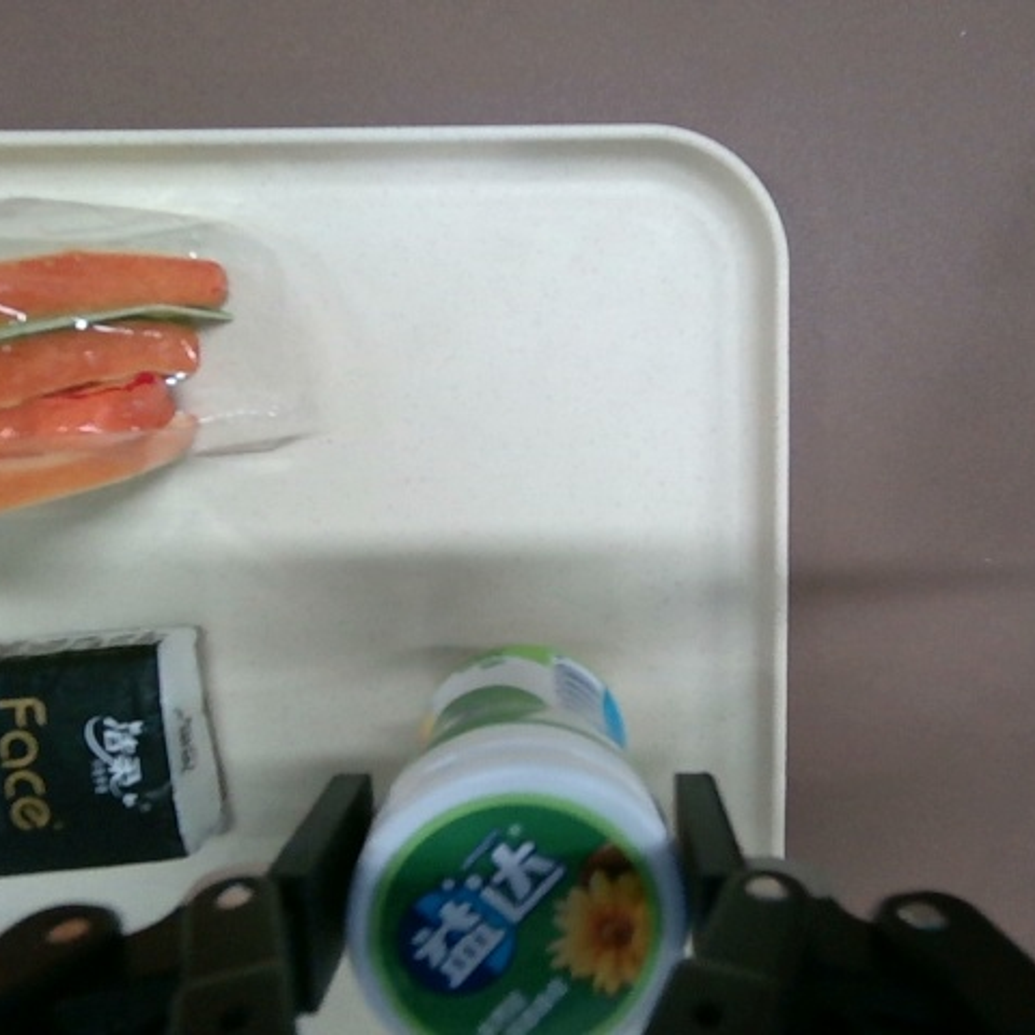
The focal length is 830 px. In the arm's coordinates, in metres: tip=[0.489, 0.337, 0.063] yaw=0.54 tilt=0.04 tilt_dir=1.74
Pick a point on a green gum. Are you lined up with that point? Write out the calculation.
Green gum: at (514, 898)
Spot straight below the gripper: (529, 804)
Gap right in the image: about -0.001 m
Gap up in the image: about -0.004 m
Image right, in the arm's axes = (cos(yaw), sin(yaw)) = (cos(0.54), sin(0.54)) = (0.858, 0.514)
Image up, in the arm's axes = (-sin(yaw), cos(yaw)) = (-0.514, 0.858)
Move = gap right * image right + gap up * image up = -0.001 * (0.858, 0.514) + (-0.004) * (-0.514, 0.858) = (0.001, -0.004) m
New position = tip + move = (0.489, 0.337) + (0.001, -0.004) = (0.490, 0.333) m
Distance to move = sqrt(0.001^2 + (-0.004)^2) = 0.004 m
Lined up (within 0.02 m)? 0.004 < 0.02, so yes
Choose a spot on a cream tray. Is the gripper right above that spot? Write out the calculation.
Cream tray: at (529, 389)
Spot straight below the gripper: (529, 804)
Gap right in the image: about -0.001 m
Gap up in the image: about 0.081 m
Image right, in the arm's axes = (cos(yaw), sin(yaw)) = (cos(0.54), sin(0.54)) = (0.858, 0.514)
Image up, in the arm's axes = (-sin(yaw), cos(yaw)) = (-0.514, 0.858)
Move = gap right * image right + gap up * image up = -0.001 * (0.858, 0.514) + 0.081 * (-0.514, 0.858) = (-0.042, 0.069) m
New position = tip + move = (0.489, 0.337) + (-0.042, 0.069) = (0.447, 0.406) m
Distance to move = sqrt((-0.042)^2 + 0.069^2) = 0.081 m
Lined up (within 0.02 m)? 0.081 >= 0.02, so no
